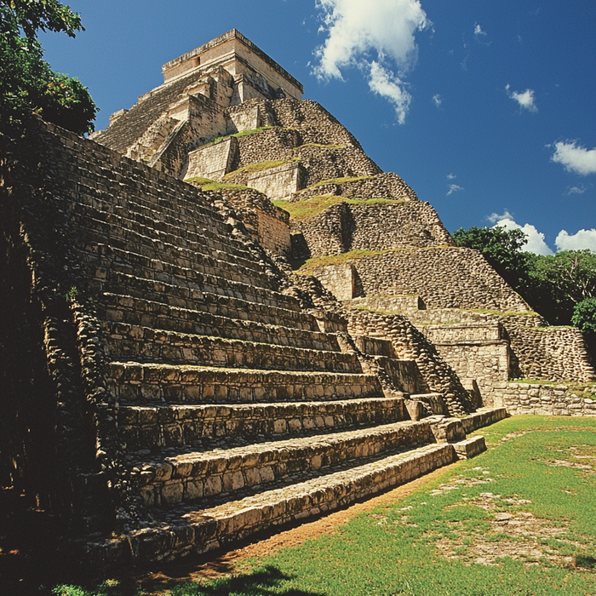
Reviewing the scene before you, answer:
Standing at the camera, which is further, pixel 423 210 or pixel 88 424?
pixel 423 210

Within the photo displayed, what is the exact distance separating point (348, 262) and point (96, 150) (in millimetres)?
11537

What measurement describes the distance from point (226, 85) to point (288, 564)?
36.3 metres

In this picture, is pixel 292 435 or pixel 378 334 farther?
pixel 378 334

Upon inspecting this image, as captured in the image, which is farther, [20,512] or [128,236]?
[128,236]

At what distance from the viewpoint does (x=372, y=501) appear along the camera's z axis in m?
5.88

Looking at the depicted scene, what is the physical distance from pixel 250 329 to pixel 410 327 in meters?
6.41

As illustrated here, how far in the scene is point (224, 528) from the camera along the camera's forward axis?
4.11 metres

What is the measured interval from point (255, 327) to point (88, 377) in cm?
366

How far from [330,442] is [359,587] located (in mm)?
2969

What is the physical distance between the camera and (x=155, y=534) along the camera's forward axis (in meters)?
3.68

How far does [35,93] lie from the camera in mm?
10648

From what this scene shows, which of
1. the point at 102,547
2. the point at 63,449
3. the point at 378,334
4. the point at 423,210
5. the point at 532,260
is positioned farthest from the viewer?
the point at 532,260

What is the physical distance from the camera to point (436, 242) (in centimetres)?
2127

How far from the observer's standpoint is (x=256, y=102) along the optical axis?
107 feet

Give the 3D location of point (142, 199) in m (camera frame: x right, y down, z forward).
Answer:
(-3.39, -2.15, 10.42)

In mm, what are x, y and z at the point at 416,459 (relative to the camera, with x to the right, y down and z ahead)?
(1821, 2473, 7316)

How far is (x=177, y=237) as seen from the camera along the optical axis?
9633 millimetres

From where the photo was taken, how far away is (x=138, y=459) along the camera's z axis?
177 inches

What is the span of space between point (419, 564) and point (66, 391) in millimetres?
3480

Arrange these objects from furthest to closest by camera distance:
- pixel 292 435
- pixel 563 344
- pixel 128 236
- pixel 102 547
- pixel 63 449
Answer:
pixel 563 344 > pixel 128 236 > pixel 292 435 > pixel 63 449 > pixel 102 547

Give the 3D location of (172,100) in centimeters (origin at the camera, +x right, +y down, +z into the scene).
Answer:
(-894, -1403, 3397)

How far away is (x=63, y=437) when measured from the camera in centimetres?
417
